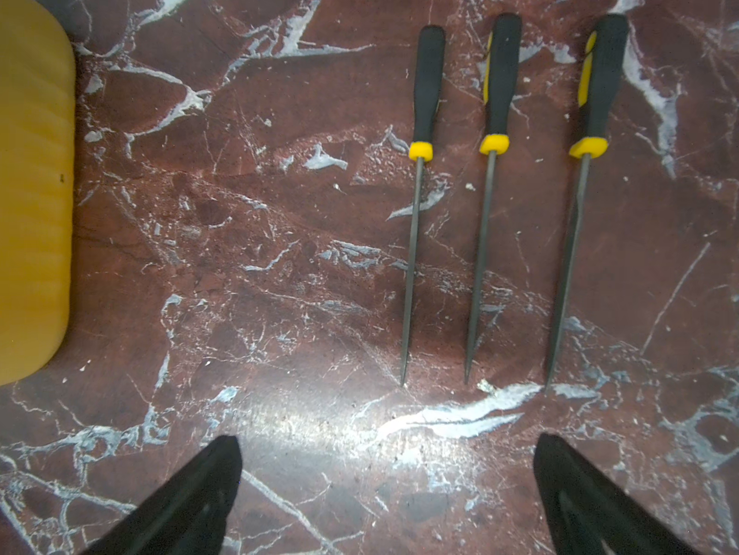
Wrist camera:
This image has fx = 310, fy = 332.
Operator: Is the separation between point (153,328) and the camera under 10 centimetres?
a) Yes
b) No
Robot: b
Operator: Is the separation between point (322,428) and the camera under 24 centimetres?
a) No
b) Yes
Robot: b
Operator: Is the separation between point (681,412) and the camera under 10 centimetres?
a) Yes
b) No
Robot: b
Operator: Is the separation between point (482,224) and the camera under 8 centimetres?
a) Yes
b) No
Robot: b
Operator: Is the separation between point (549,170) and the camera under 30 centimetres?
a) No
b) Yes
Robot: b
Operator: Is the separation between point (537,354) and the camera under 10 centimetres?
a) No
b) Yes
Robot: a
